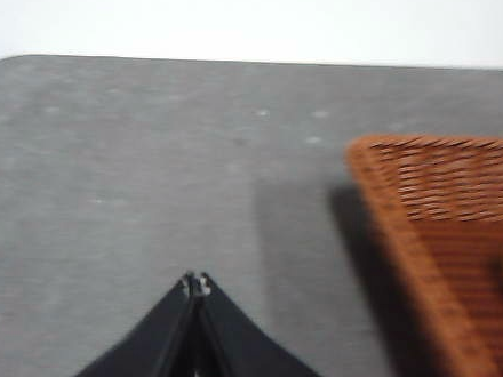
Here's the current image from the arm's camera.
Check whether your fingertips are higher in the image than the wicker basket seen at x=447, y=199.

no

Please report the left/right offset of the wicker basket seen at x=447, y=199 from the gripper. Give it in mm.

186 to the right

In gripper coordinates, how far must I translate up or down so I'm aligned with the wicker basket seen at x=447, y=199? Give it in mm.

73 down

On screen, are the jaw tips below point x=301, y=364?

no

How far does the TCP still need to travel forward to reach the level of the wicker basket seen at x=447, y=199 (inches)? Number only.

10

